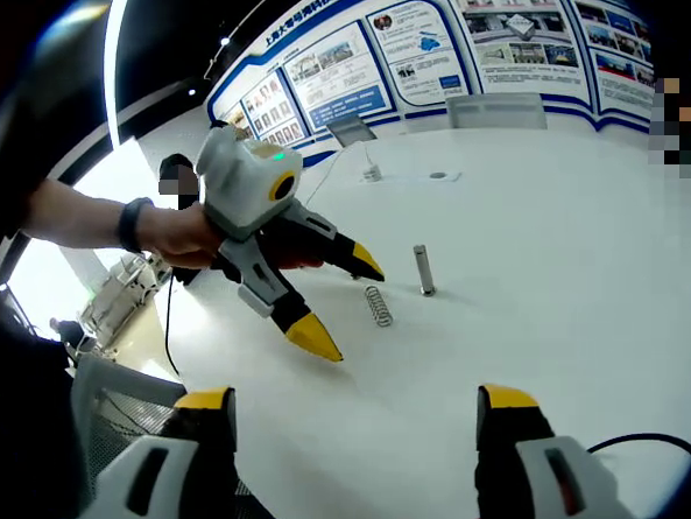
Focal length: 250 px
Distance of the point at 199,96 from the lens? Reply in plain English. Approximately 345.8 centimeters.
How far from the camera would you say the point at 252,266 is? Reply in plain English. Its depth is about 18.3 centimeters.
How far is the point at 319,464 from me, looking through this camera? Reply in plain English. Approximately 14.2 centimeters.
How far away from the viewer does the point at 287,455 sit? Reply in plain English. About 15.5 centimeters.
